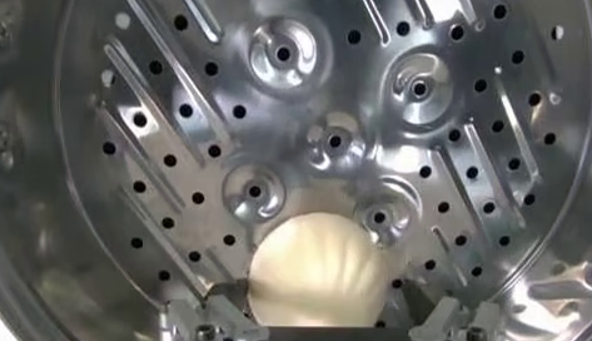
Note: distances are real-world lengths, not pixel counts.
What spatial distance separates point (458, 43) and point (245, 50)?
0.352ft

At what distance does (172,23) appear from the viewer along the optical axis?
201 millimetres

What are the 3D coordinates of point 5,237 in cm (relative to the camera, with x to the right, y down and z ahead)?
(-11.5, 2.7, 16.3)

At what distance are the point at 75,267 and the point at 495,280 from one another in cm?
23.5

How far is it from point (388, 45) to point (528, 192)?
117 mm

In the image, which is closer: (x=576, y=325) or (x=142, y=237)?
(x=576, y=325)

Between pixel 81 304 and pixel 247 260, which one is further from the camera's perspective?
pixel 247 260

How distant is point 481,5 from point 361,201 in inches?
4.56

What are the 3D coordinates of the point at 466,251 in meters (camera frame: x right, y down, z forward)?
(0.102, 0.048, 0.240)

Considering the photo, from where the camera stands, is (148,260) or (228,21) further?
(148,260)

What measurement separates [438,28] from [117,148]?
0.575 feet

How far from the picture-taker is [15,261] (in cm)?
16.5

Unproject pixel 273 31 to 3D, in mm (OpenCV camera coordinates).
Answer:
(-11, -67, 204)

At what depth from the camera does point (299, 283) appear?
22.6 cm

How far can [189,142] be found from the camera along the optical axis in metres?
0.218

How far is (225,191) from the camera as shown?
0.741 ft

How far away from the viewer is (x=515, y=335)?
8.35 inches

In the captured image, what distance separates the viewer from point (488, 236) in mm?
237

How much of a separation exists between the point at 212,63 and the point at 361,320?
0.160 m

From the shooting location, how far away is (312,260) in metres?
0.229

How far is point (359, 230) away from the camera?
8.76 inches
